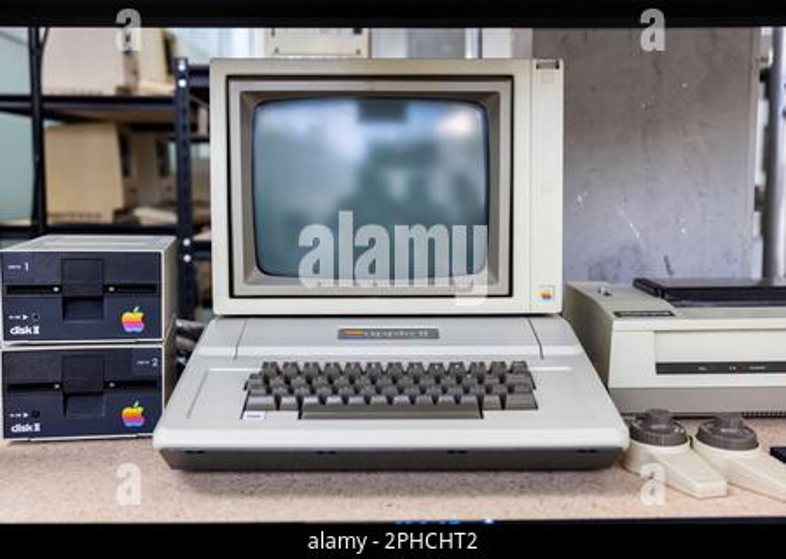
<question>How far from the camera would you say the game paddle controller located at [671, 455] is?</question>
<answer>100.3 cm</answer>
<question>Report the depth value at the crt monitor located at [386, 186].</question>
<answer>117.8 cm</answer>
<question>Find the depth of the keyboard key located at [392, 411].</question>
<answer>99.5 cm</answer>
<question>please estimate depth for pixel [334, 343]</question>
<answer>111.4 cm</answer>
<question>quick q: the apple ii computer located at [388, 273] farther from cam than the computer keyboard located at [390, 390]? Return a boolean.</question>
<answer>true</answer>
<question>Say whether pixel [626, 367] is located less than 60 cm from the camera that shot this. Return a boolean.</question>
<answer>false</answer>
